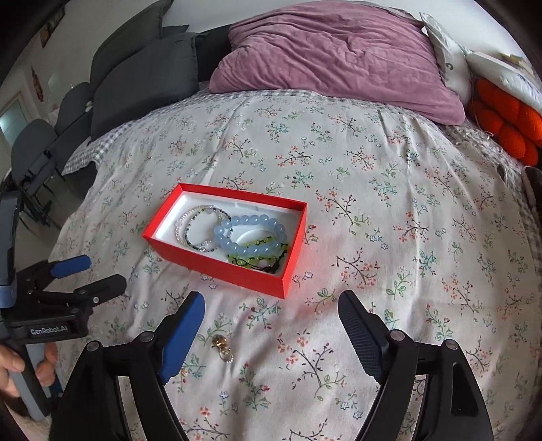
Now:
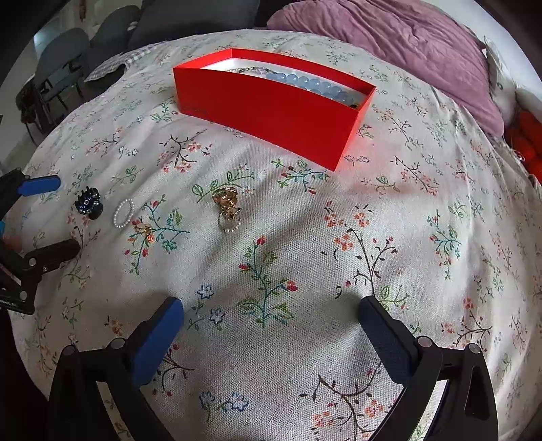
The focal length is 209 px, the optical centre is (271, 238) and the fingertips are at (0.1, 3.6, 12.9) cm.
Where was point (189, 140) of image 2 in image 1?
[180, 297]
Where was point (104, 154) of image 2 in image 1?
[123, 308]
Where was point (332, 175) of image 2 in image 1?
[283, 305]
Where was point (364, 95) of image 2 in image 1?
[299, 213]
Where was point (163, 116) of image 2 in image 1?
[152, 267]
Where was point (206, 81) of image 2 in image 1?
[173, 252]
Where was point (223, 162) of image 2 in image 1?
[209, 315]
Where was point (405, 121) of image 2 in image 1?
[350, 196]
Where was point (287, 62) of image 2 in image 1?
[229, 193]
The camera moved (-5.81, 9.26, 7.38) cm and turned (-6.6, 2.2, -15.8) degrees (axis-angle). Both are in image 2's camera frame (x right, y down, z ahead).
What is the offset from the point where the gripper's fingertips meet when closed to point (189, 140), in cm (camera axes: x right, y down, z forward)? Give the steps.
Same point in image 1: (180, 297)
Lens distortion: too large to triangulate
Estimated depth ≈ 15.4 cm
Right of the camera ≈ -7.0 cm
Down from the camera ≈ -8.4 cm
Offset = (right, down, depth) - fingertips = (-7.0, -8.4, 15.4) - (0.1, 3.6, 12.9) = (-7.1, -12.0, 2.5) cm
If I closed now, would that point be between the fingertips? no
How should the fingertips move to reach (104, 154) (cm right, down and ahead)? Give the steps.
Same point in image 1: (123, 308)
Lens distortion: too large to triangulate
Estimated depth ≈ 14.5 cm
Right of the camera ≈ -16.7 cm
Down from the camera ≈ -8.4 cm
Offset = (right, down, depth) - fingertips = (-16.7, -8.4, 14.5) - (0.1, 3.6, 12.9) = (-16.8, -12.0, 1.6) cm
If I closed now, would that point be between the fingertips? no
